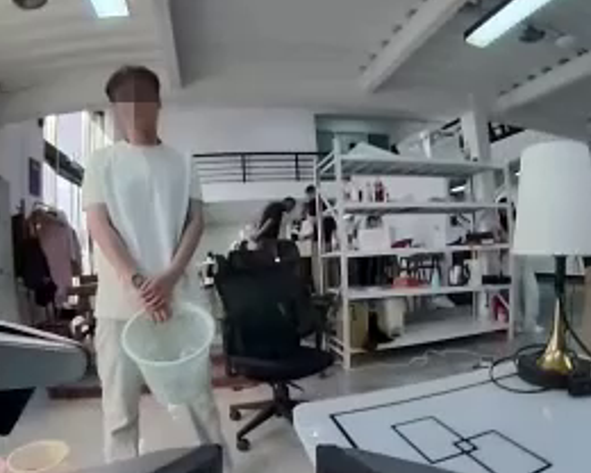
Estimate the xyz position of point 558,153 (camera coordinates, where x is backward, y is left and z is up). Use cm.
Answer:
(-47.1, -40.9, 13.8)

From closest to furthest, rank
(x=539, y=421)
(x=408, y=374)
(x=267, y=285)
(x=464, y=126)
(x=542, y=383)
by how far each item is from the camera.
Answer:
(x=539, y=421) < (x=542, y=383) < (x=267, y=285) < (x=408, y=374) < (x=464, y=126)

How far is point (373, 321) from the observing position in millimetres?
3108

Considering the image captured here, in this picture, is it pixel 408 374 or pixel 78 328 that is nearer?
pixel 408 374

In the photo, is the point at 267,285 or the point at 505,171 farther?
the point at 505,171

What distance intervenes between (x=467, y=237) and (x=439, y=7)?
2160mm

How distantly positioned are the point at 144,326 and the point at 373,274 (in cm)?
303.1

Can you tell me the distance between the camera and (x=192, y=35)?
2.64m

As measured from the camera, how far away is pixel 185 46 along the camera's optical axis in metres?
2.79

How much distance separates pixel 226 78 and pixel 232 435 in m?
3.15

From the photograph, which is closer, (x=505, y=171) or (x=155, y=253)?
(x=155, y=253)

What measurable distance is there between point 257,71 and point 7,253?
2876 mm

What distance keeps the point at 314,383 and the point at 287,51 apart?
9.694 feet

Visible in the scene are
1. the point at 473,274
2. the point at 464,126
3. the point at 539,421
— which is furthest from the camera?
the point at 464,126

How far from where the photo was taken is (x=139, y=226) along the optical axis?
1.09 meters

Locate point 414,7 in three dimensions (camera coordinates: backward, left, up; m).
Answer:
(-2.495, -0.964, 1.846)

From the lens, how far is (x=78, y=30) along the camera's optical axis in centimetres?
223.9

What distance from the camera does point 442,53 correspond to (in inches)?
124.05

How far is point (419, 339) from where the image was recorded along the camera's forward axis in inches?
121.39

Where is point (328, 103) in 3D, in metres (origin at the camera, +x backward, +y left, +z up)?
(-3.684, -0.365, 1.452)

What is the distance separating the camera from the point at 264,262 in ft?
7.84

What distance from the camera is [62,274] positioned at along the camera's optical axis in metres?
3.36

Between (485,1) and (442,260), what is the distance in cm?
249.7
